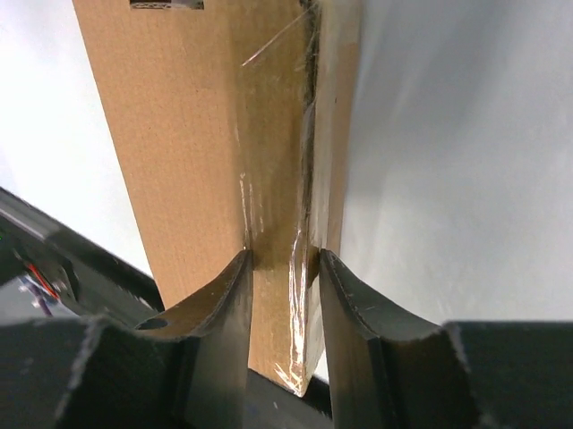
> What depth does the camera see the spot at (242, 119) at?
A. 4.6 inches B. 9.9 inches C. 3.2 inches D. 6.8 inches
A
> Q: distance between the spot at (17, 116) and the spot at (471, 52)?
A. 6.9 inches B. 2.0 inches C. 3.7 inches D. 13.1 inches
D
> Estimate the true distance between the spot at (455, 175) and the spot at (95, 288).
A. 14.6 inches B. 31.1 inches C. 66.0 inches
A
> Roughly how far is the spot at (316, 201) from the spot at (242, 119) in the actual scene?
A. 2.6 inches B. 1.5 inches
B
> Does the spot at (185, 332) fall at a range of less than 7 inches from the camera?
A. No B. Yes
B
